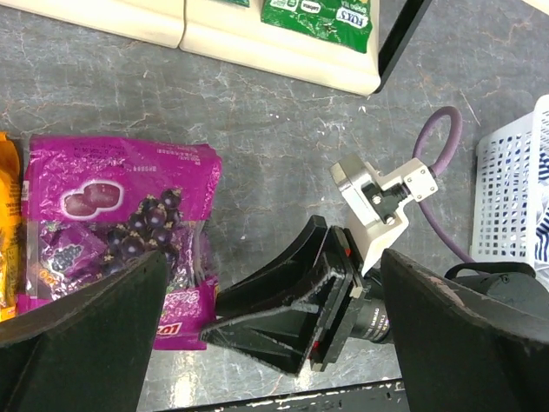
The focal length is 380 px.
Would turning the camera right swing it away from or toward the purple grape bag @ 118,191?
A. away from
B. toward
A. away from
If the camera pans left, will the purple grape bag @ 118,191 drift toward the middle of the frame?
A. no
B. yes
B. yes
